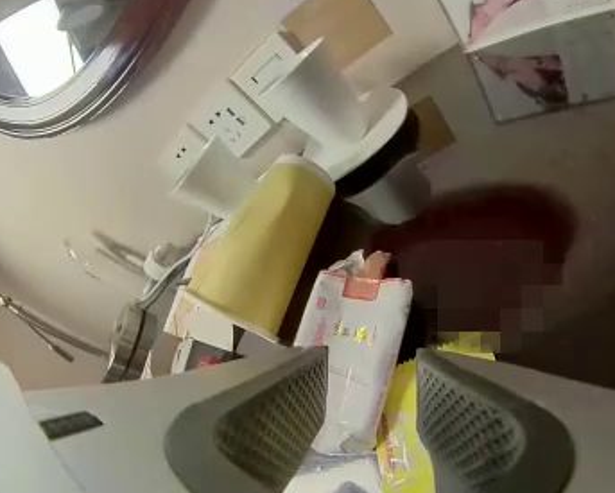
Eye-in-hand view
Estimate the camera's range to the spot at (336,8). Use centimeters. Somewhere near 24.3 centimeters.
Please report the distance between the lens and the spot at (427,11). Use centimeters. It's about 22.5 centimeters away.
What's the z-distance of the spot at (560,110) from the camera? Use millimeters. It's about 107 millimeters away.
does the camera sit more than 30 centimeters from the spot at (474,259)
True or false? false
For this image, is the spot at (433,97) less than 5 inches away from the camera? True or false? false
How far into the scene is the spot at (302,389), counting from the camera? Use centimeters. The depth is 8.9 centimeters.
